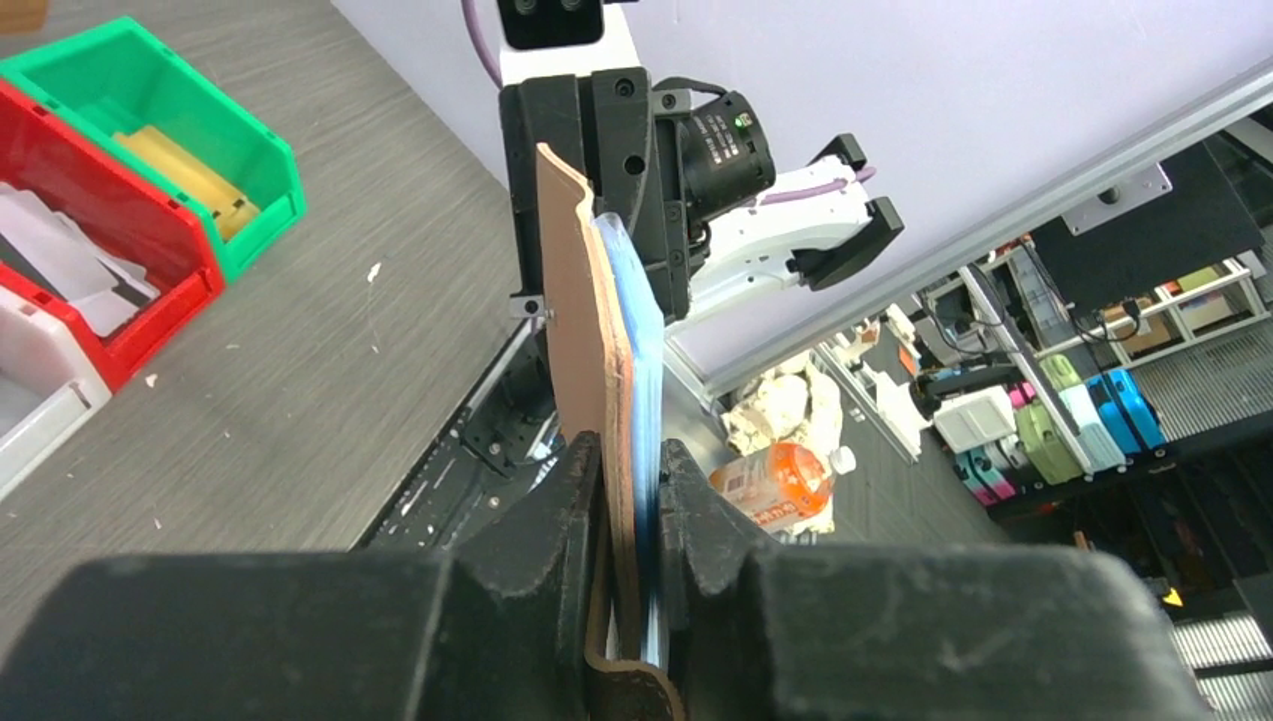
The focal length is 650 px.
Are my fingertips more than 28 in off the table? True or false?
False
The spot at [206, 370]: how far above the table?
0.0 in
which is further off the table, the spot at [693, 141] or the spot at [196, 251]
The spot at [693, 141]
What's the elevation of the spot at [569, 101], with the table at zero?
15.9 in
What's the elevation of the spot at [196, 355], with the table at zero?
0.0 in
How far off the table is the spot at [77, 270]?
0.7 in
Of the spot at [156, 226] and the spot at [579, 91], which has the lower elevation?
The spot at [156, 226]
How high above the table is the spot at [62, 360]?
2.5 in
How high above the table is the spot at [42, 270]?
0.8 in
